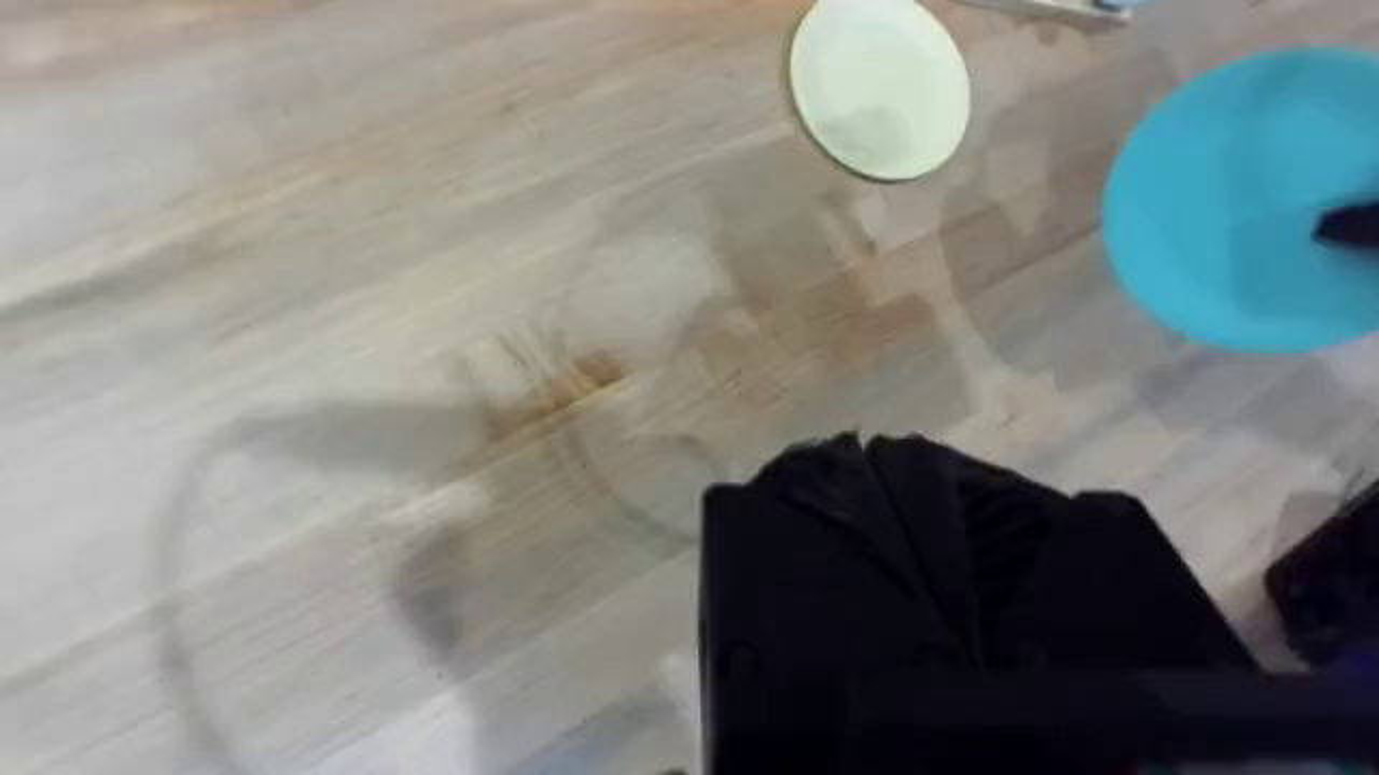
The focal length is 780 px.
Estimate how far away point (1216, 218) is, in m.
0.31
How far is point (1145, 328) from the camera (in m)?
0.49
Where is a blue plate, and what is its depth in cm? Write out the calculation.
Location: (1252, 151)
Opposite edges: (1241, 61), (1241, 349)
Size in the image = 349 - 61 = 288 px
True size ≈ 11.1 cm
Depth = focal length × true size / size in the image = 780 × 11.1 / 288 = 30.1 cm
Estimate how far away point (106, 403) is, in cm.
33.0
